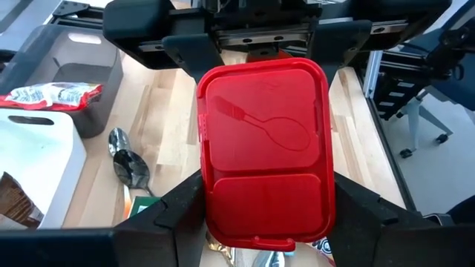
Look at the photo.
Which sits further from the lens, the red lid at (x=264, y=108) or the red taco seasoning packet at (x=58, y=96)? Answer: The red taco seasoning packet.
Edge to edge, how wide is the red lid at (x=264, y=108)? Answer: 1.8 in.
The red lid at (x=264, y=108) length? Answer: 2.6 in.
